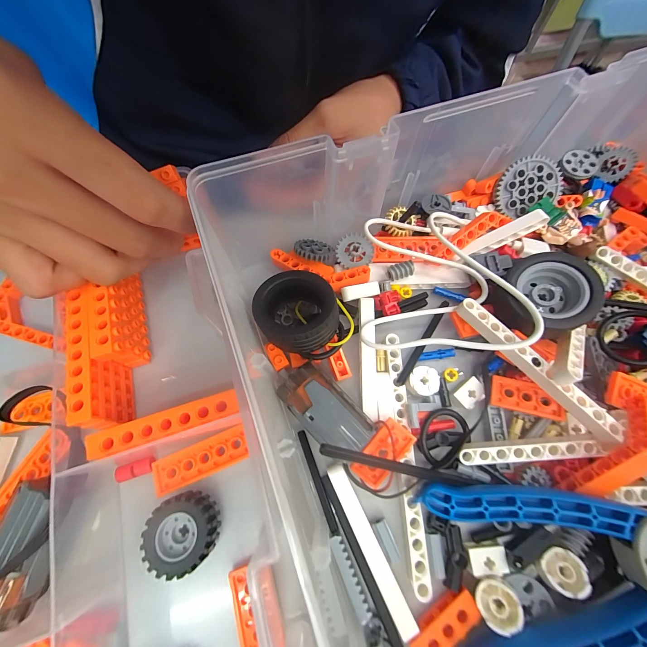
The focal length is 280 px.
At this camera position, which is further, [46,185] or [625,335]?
[625,335]

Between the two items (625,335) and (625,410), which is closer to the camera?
(625,410)

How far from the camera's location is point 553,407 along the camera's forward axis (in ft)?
0.46

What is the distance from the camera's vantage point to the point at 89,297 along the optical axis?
5.63 inches

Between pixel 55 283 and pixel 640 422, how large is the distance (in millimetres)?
264

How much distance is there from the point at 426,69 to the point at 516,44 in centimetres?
14.5

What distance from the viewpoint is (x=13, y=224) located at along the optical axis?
11.3 cm

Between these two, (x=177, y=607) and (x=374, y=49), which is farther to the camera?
(x=374, y=49)

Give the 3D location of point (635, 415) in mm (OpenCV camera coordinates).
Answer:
(136, 40, 123)

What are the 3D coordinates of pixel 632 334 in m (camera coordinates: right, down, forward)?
(0.159, 0.005, 0.145)

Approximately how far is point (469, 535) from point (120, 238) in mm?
213

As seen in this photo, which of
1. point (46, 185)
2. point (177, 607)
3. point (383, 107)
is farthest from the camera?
point (383, 107)

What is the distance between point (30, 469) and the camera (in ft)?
0.46

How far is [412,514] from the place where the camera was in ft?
0.43

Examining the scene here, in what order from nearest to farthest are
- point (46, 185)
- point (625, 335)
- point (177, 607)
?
point (46, 185) → point (177, 607) → point (625, 335)

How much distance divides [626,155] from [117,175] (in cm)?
30.0

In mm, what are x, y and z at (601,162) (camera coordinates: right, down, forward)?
(196, -113, 198)

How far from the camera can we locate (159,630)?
0.402ft

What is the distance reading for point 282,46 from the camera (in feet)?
0.61

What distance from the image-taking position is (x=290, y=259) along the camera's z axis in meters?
0.18

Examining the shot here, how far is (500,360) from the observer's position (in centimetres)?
15.0

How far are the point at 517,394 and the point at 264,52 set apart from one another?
0.26 metres

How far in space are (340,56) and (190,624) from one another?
13.51 inches
